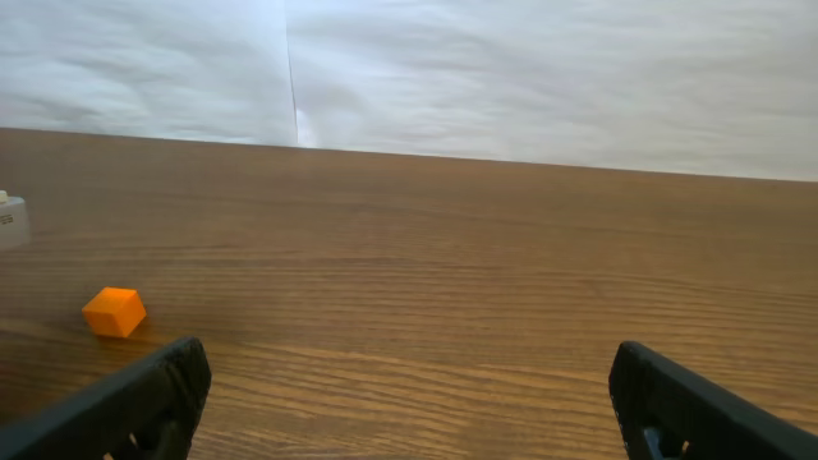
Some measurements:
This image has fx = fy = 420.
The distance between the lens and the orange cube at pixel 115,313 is 309 mm.
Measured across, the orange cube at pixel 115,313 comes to 41 mm.
